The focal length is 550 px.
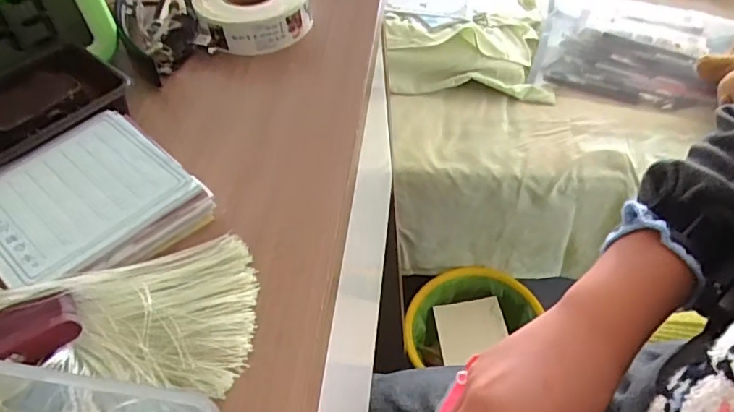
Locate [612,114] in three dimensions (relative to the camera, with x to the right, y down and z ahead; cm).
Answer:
(35.7, -13.3, 77.6)

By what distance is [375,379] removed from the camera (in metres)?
0.526

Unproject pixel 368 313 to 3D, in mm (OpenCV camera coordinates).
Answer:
(4, 179, 934)

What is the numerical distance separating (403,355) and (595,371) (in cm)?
50.3

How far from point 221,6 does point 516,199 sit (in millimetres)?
534

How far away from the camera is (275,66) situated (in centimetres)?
33.2

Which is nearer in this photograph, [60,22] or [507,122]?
[60,22]

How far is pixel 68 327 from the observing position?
0.196 m

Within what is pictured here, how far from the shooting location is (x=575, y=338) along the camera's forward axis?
32.4 centimetres

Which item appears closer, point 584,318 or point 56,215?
point 56,215

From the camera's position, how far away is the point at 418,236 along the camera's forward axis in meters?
0.844

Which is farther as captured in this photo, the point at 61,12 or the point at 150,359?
the point at 61,12

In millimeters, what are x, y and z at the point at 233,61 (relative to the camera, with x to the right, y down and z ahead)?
(-79, -87, 336)

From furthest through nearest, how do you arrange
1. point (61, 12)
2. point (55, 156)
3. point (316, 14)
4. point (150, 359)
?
point (316, 14)
point (61, 12)
point (55, 156)
point (150, 359)

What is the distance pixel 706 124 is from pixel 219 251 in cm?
76.3

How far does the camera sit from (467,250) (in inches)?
34.30

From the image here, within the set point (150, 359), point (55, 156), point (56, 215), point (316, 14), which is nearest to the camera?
point (150, 359)

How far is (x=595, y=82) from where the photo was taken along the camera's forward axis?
2.664ft

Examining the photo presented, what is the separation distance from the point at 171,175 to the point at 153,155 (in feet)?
0.058

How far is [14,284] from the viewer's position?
0.696 ft

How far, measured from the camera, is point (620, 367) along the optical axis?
0.322 m

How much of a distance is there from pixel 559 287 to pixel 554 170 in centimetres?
23.8

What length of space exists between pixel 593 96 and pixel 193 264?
727 mm
